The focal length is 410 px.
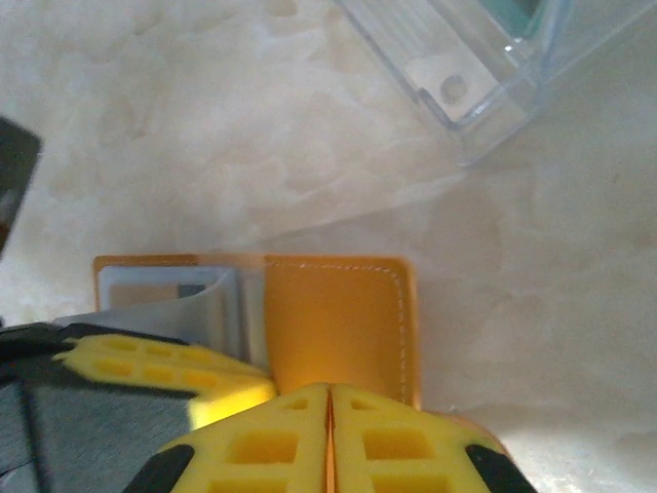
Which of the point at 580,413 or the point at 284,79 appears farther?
the point at 284,79

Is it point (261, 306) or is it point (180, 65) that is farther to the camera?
point (180, 65)

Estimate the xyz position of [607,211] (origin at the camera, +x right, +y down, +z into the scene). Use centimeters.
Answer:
(6.6, -0.9, 9.5)

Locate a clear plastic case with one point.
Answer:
(461,62)

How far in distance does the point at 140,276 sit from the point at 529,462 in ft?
0.488

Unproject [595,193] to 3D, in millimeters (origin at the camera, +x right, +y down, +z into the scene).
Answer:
(64, -14, 96)

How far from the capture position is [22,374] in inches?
3.77

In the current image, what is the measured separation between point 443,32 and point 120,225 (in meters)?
0.159

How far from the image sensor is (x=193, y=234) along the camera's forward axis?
16.5 cm

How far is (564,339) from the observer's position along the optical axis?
0.330 ft

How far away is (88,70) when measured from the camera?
19.6cm

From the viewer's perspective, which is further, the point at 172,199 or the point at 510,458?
the point at 172,199

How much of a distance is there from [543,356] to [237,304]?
9.9 centimetres

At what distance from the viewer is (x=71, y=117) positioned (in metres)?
0.206

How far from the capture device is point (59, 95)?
21.1 centimetres

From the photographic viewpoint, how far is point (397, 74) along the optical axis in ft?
0.388

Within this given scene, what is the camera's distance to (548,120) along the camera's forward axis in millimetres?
99

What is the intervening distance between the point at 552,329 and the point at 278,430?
74mm
